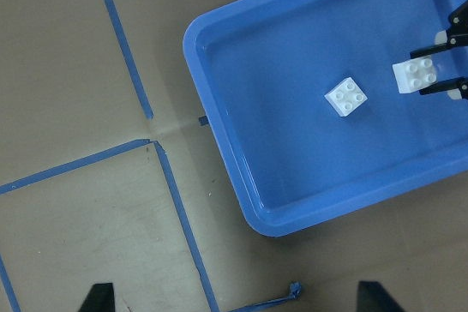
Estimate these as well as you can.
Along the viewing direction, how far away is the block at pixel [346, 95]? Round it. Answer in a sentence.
The picture puts the block at pixel [346, 95] at a depth of 45 centimeters.
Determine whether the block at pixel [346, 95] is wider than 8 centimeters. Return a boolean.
False
